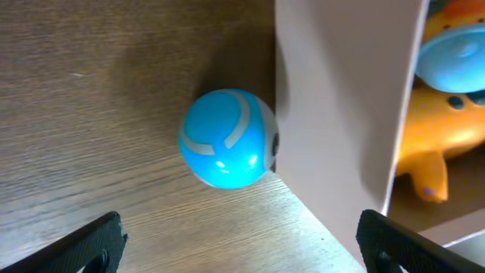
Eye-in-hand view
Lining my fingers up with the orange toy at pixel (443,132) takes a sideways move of 13.2 centimetres right.
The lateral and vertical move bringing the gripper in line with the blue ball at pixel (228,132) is 0.6 centimetres left and 1.9 centimetres up.
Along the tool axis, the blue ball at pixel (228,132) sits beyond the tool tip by 4.4 centimetres.
